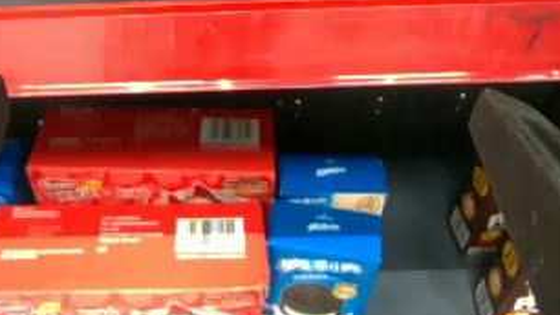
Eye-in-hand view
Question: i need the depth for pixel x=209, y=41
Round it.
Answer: 0.26 m.

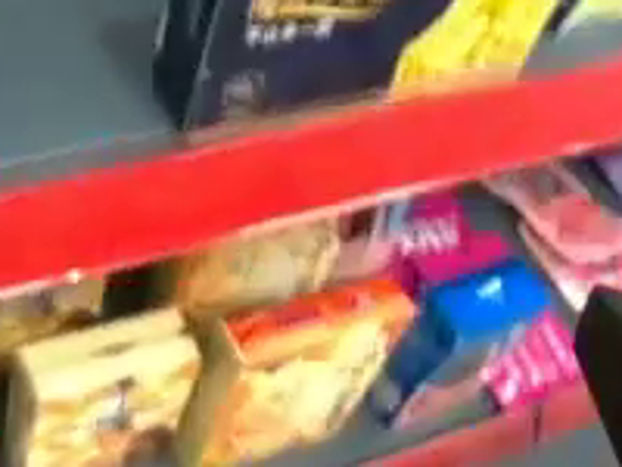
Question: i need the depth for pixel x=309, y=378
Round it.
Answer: 0.68 m.

